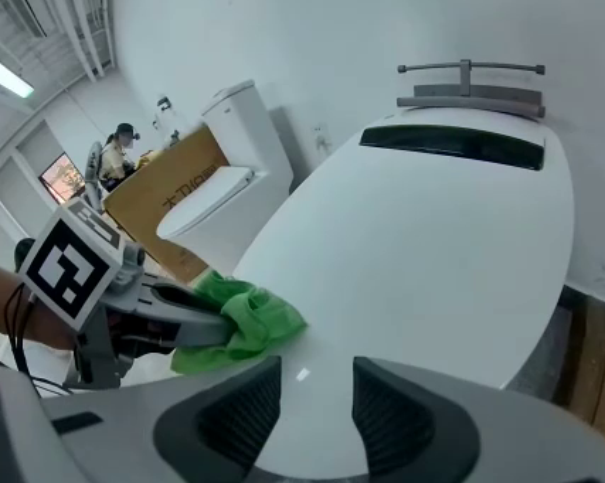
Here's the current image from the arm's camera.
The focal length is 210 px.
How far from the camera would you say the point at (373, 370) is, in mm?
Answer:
Approximately 87 mm.
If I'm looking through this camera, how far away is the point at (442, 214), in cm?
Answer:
The depth is 21.5 cm.
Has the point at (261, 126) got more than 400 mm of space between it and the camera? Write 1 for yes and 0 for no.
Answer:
1
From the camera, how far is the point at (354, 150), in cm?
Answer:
Roughly 38.9 cm.
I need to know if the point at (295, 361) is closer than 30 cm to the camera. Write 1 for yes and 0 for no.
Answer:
1
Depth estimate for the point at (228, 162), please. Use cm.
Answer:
103.2 cm from the camera.
